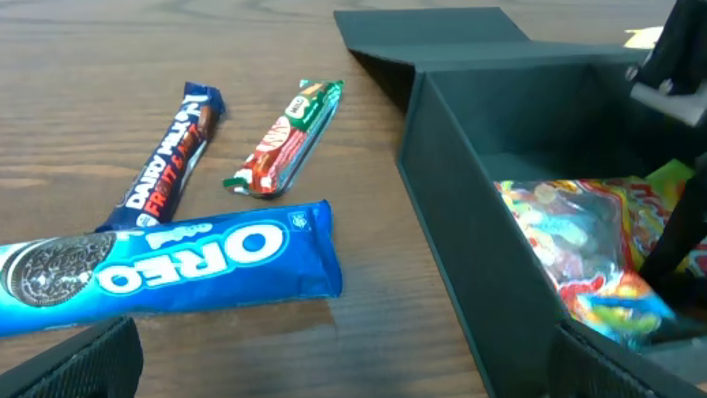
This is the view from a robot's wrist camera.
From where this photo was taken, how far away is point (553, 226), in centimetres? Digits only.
26.3
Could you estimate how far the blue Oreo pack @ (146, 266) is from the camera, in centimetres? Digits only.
20.6
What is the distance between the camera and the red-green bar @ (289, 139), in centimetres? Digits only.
29.7
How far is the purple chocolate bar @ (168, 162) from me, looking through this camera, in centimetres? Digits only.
27.1
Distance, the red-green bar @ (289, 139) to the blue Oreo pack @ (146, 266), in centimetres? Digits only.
12.8
